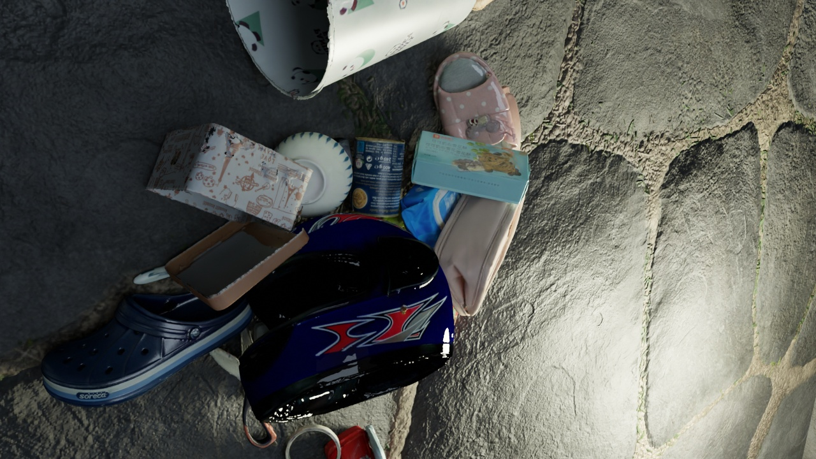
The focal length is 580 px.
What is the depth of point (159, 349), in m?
0.664
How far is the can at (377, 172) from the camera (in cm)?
85.9
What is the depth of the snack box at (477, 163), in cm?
88.9
